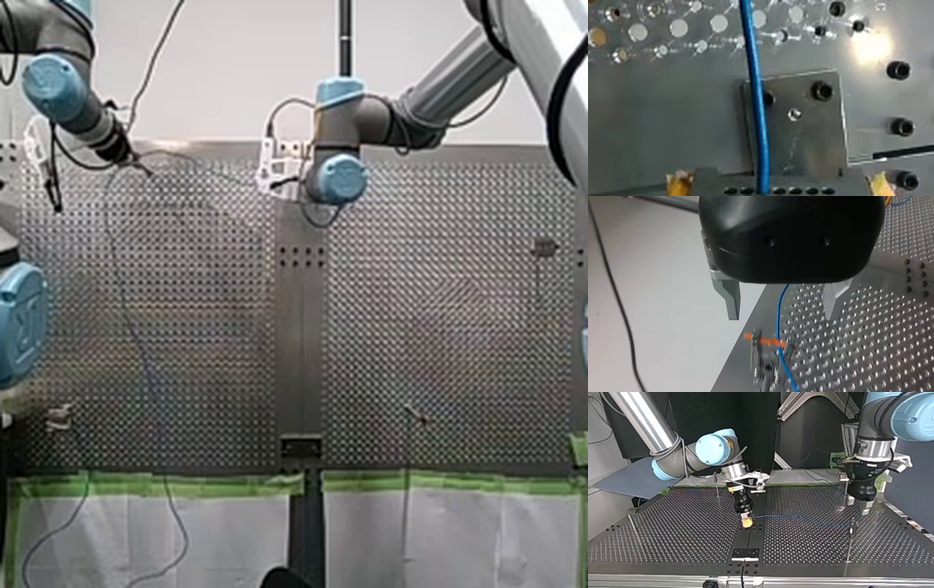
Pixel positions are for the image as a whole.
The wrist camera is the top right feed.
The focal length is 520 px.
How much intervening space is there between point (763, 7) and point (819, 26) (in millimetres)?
30

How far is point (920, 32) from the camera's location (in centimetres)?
27.3

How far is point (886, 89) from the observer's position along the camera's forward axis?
27.6 centimetres

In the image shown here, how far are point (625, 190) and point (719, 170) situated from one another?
4.9 cm

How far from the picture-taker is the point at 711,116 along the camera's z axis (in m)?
0.27

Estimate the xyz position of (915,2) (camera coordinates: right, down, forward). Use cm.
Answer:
(7.9, -4.9, 27.1)

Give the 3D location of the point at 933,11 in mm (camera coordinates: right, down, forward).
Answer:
(89, -44, 273)

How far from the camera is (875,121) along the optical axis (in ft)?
0.91

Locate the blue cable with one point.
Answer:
(749, 28)

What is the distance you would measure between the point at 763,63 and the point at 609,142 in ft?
0.28

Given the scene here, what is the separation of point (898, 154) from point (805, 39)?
81 mm

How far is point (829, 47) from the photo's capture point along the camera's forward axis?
27.0cm

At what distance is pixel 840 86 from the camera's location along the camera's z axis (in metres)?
0.27

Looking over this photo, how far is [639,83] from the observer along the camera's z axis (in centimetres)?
26.3

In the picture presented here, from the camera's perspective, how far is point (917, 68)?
0.28 meters
